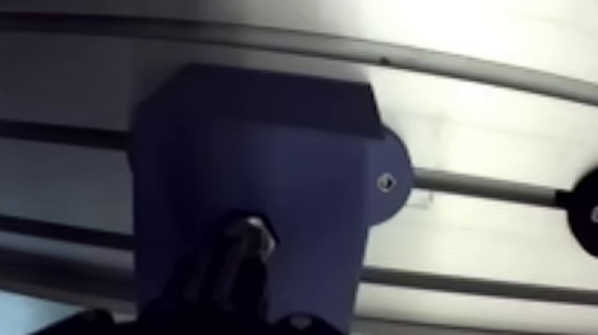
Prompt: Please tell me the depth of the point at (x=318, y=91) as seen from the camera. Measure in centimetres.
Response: 21

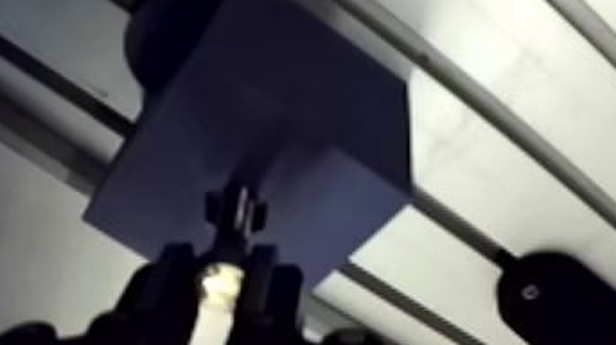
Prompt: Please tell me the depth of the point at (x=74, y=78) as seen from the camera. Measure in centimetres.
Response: 26

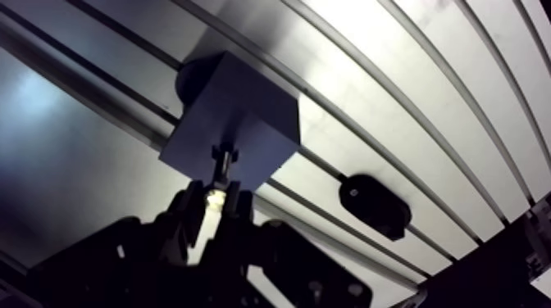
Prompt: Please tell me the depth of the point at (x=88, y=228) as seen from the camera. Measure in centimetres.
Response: 38

